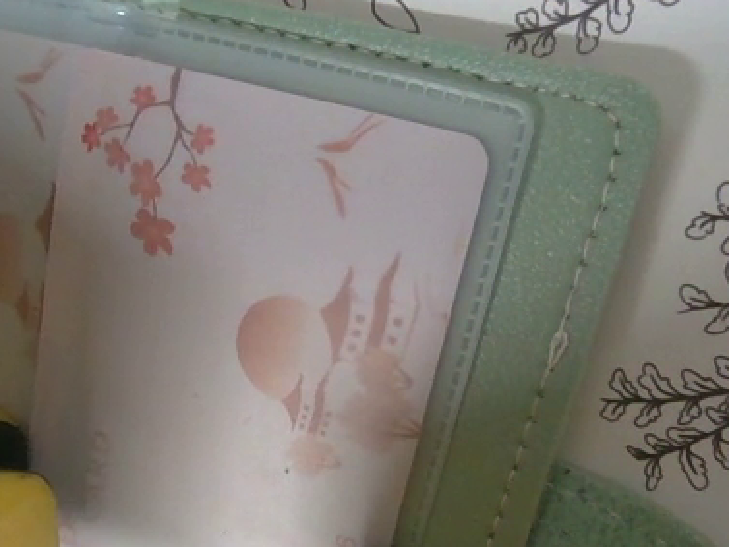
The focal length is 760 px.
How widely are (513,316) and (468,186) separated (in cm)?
1.5

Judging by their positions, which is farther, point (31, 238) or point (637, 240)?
point (31, 238)

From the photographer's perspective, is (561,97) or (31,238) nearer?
(561,97)

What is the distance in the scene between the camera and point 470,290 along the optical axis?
0.086 m

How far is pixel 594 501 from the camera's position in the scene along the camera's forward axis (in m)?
0.085

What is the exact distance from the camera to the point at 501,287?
85mm

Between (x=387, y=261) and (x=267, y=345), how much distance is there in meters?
0.019

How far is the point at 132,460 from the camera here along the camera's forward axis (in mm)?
101

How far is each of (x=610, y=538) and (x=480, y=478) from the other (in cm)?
1.6

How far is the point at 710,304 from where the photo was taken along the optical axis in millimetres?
80

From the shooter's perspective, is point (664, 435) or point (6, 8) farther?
point (6, 8)

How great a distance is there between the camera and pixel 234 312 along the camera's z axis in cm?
9.4

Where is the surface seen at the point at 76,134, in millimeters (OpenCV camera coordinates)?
(-38, -18, 100)

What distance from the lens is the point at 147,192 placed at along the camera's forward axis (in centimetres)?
9.7

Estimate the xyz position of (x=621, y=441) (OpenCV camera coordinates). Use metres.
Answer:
(0.029, 0.019, 0.084)

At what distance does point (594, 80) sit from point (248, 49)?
1.60 inches

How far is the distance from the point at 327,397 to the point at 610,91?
47 mm

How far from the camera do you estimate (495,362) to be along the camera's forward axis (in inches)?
3.37

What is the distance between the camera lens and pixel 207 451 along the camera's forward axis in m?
0.097

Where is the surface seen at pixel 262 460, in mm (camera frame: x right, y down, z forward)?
(-13, 24, 95)

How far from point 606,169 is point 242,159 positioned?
42mm
